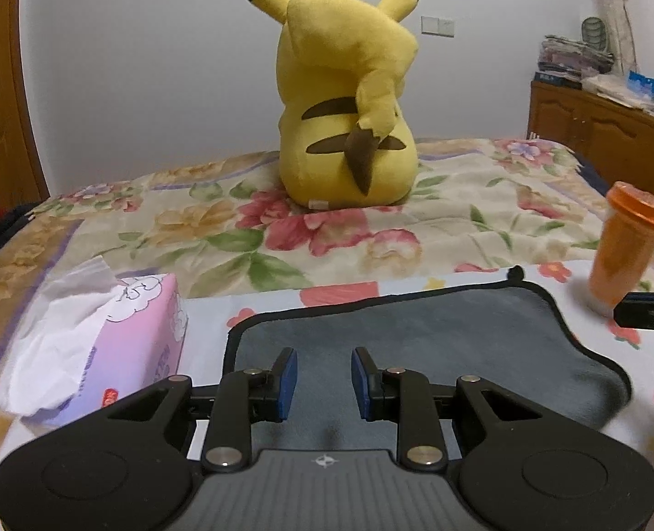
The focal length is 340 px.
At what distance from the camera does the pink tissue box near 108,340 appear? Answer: Roughly 19 centimeters.
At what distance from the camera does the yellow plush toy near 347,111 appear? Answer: Roughly 47 centimeters.
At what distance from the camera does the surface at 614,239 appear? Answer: Roughly 25 centimeters.
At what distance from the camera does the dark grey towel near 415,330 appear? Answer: Roughly 27 centimeters.
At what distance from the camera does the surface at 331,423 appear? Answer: Roughly 20 centimeters.
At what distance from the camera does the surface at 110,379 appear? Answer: Roughly 17 centimeters.
